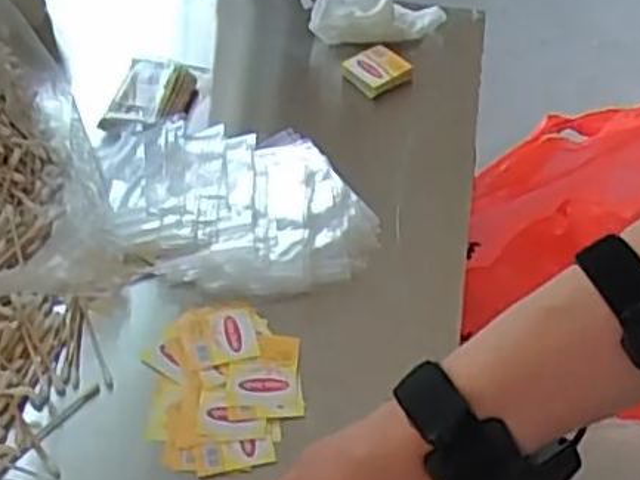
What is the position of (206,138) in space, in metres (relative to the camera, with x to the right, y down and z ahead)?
(-0.082, -0.074, 0.628)

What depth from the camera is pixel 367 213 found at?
1.949 ft

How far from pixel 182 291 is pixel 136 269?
0.109 feet

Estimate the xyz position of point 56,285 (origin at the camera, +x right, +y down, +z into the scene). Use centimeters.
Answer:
(-16.2, 2.8, 54.1)

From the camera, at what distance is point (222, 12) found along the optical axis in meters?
0.778

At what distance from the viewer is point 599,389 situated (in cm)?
33.9

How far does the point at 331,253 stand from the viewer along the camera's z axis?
1.842 feet

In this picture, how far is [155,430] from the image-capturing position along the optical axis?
1.617ft

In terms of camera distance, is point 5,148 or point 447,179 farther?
point 447,179

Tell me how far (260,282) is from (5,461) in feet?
0.581

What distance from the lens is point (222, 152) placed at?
24.33 inches

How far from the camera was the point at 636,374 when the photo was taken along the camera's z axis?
0.335 m

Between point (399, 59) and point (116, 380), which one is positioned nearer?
point (116, 380)

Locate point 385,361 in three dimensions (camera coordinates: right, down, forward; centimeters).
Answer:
(4.1, 7.7, 55.5)

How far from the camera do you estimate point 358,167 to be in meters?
0.694

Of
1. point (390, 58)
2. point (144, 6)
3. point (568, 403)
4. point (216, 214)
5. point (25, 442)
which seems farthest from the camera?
point (144, 6)

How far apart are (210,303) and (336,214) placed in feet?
0.330

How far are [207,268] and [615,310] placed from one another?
28.5 cm

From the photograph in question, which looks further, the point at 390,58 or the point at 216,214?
the point at 390,58

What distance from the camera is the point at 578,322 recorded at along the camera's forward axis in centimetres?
33.5

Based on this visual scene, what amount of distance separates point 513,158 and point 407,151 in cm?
19.3

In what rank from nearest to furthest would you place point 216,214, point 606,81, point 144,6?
point 216,214 < point 144,6 < point 606,81

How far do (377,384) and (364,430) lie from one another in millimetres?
181
